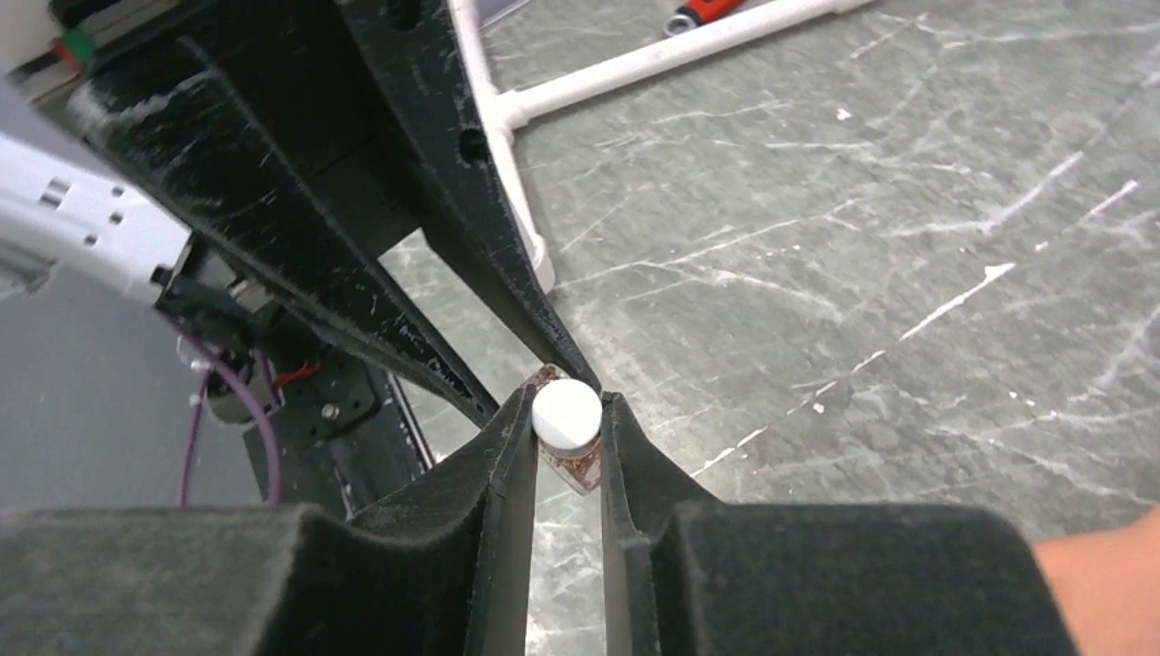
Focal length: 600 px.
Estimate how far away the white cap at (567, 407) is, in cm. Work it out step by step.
Physical size ≈ 1.6 cm
Opposite edges: (567, 379), (567, 451)
Size in pixels = 451 − 379 = 72 px
Distance from the camera = focal length × physical size / size in pixels = 600 × 1.6 / 72 = 13.3 cm
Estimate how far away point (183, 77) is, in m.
0.095
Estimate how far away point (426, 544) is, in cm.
4.9
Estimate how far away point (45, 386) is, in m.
0.557
